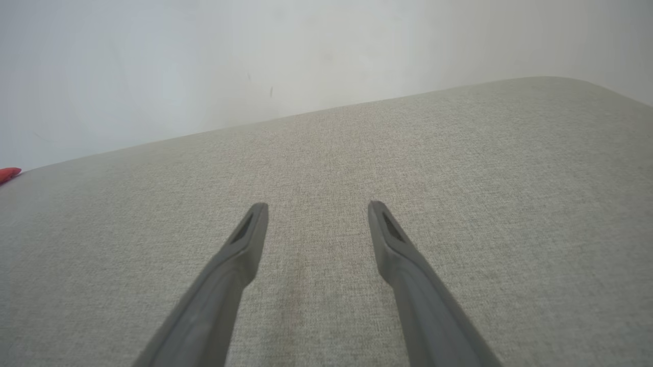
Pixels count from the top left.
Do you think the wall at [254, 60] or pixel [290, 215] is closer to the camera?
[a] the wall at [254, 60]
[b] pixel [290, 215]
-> b
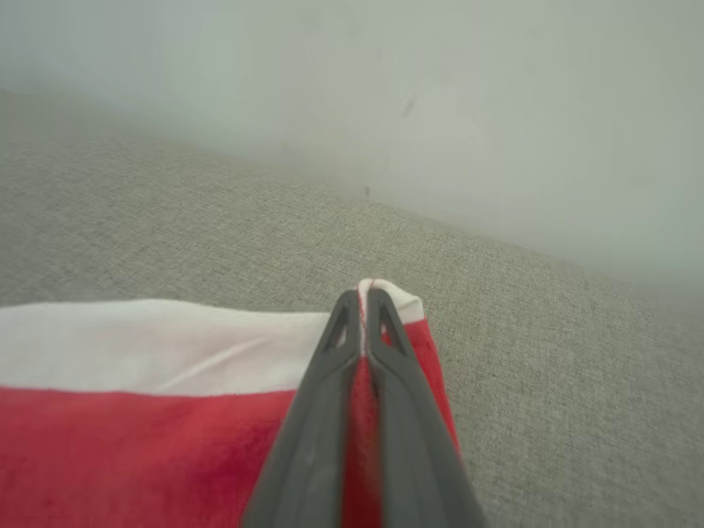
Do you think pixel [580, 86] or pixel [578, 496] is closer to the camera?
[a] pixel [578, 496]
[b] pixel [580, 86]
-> a
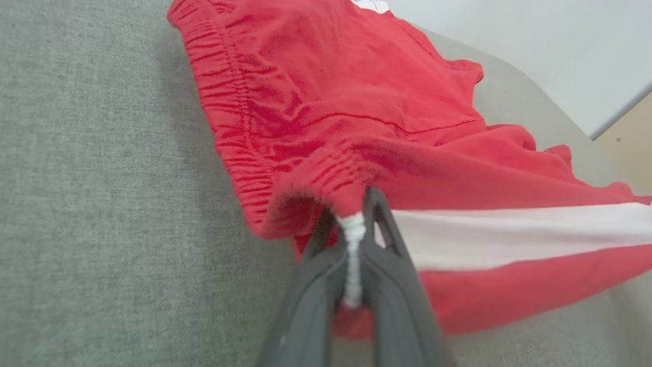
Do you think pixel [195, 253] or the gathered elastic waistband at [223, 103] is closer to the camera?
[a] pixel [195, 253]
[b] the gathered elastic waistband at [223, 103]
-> a
